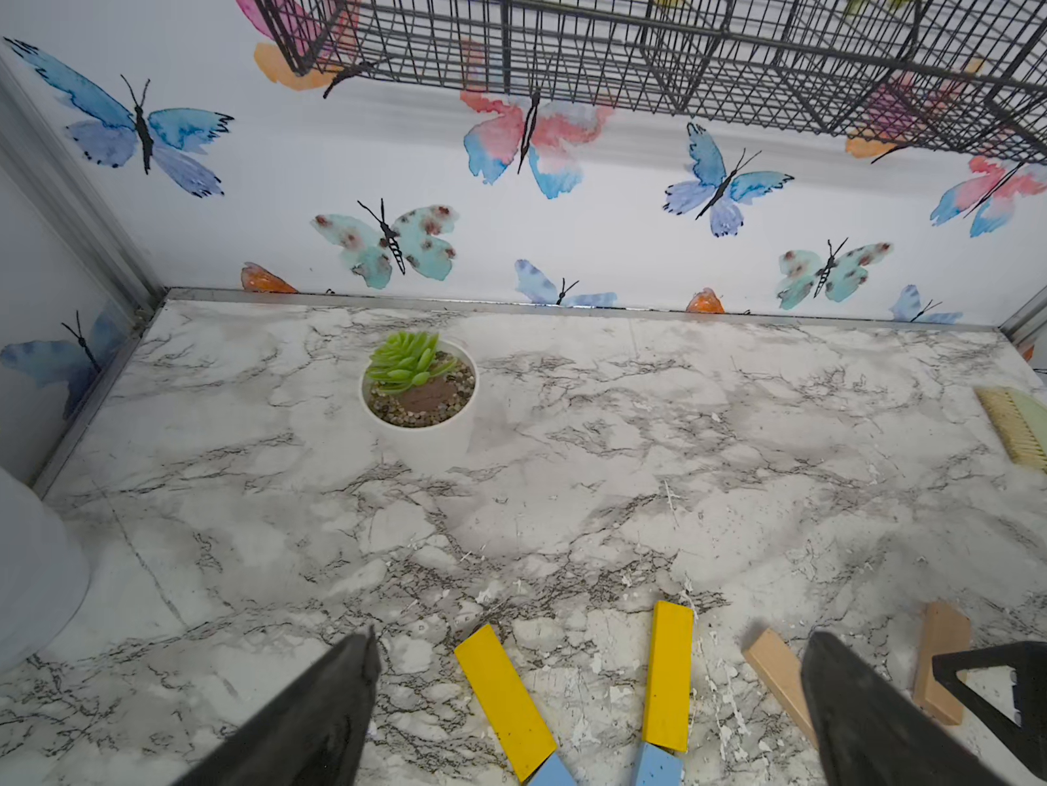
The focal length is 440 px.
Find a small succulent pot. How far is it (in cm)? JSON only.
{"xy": [419, 416], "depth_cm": 34.4}
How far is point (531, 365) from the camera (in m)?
0.492
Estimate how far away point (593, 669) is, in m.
0.335
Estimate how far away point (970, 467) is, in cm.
50.3
